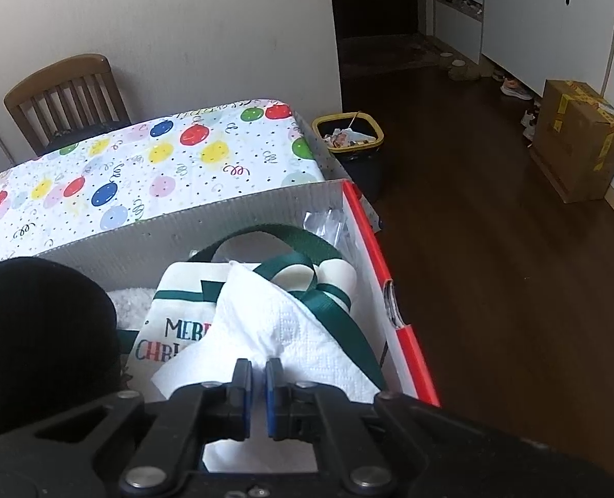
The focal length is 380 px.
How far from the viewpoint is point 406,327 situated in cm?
18.3

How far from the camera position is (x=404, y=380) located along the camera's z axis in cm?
17.9

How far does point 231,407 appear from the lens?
0.298 ft

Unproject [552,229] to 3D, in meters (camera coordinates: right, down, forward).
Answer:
(1.000, -0.096, 1.317)

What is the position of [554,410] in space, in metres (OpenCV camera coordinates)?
(0.743, 0.443, 0.871)

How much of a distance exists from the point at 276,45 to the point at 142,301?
1.157 metres

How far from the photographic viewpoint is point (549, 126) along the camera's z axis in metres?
1.387

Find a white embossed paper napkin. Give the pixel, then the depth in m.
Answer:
(269, 324), 0.147 m

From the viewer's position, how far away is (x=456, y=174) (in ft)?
5.088

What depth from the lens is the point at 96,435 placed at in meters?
0.059

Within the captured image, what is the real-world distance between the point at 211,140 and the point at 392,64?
219.8 centimetres

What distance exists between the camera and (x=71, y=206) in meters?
0.455

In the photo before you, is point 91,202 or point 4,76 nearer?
point 91,202

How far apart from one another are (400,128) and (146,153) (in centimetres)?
154.2

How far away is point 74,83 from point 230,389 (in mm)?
1346

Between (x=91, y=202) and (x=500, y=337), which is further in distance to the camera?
(x=500, y=337)

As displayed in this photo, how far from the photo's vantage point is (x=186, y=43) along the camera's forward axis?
1.076 m

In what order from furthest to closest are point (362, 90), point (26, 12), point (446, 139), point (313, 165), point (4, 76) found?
point (362, 90) > point (446, 139) > point (4, 76) > point (26, 12) > point (313, 165)
